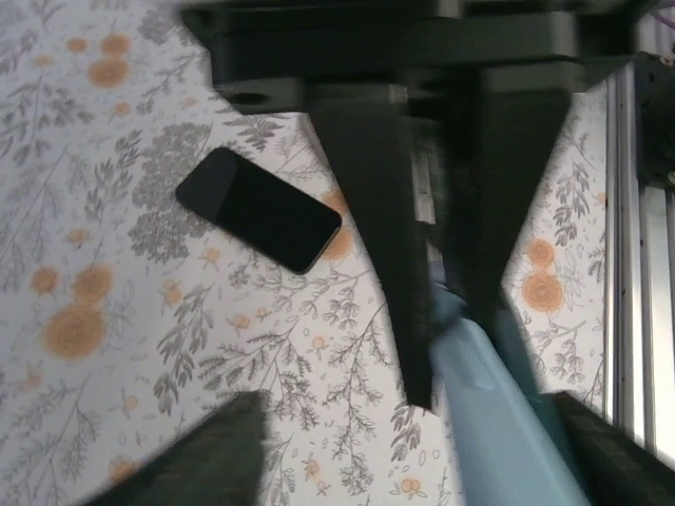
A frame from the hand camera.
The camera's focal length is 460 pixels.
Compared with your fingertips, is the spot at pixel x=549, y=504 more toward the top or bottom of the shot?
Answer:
bottom
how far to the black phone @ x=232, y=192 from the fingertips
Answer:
about 375 mm
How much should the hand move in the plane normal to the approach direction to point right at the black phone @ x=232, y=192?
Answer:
157 mm to the left, 58 mm down
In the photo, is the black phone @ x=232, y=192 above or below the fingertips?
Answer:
above
